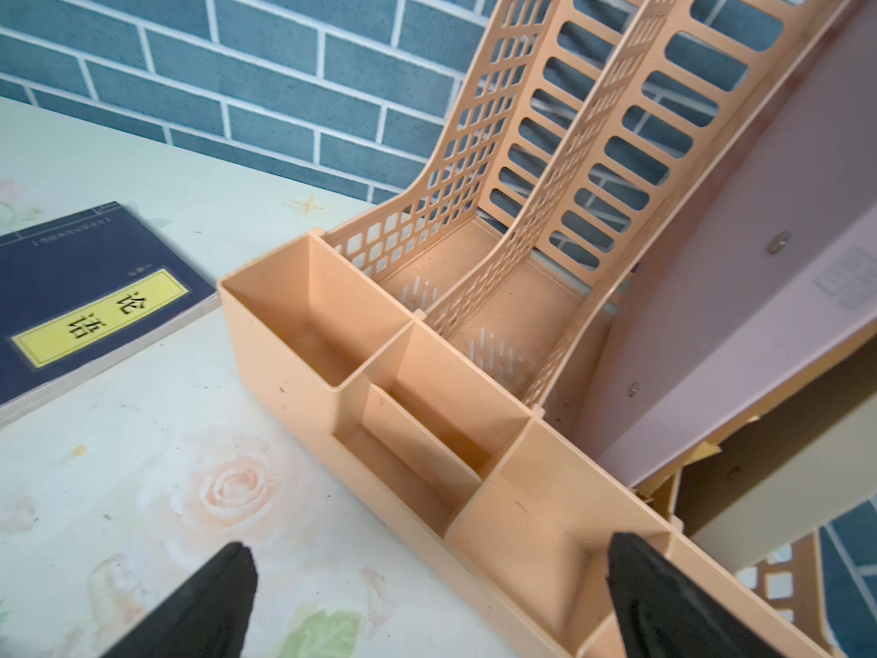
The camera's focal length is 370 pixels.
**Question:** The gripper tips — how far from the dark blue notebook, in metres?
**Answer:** Estimated at 0.301 m.

